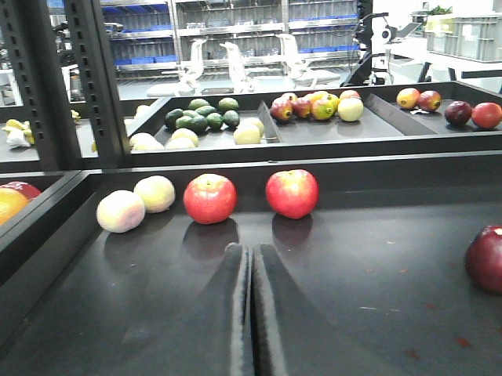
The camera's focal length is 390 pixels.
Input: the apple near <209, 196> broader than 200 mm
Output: no
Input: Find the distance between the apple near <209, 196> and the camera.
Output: 69.2 cm or so.
